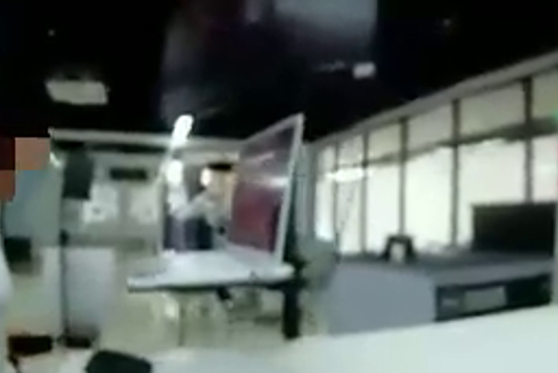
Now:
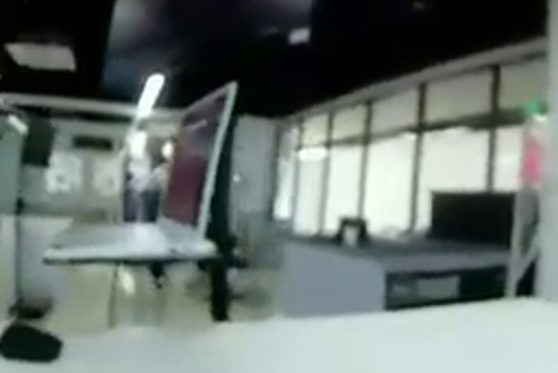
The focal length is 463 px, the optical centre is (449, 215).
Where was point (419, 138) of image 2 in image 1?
[455, 153]
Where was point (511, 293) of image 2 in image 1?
[556, 299]
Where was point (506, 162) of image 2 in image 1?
[544, 172]
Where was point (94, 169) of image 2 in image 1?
[130, 198]
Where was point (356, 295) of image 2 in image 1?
[407, 309]
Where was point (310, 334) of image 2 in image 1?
[383, 346]
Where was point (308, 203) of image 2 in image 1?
[350, 223]
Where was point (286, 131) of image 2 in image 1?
[321, 153]
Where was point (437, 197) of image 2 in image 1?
[477, 210]
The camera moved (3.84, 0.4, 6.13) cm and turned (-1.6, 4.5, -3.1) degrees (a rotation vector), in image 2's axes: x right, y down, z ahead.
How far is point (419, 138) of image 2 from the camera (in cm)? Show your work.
Match in image 1: (455, 153)
Lens distortion: small
Corrected for the turn = (455, 153) rotated by (1.6, -4.5, 3.1) degrees = (422, 139)
Shift in x = 422 - 419 = 3 px, too small to triangulate
Estimated depth: about 465.5 cm
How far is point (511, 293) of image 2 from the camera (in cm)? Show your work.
Match in image 1: (556, 299)
Lens distortion: small
Corrected for the turn = (556, 299) rotated by (1.6, -4.5, 3.1) degrees = (514, 289)
Shift in y = 289 - 293 = -4 px, too small to triangulate
Estimated depth: about 284.8 cm
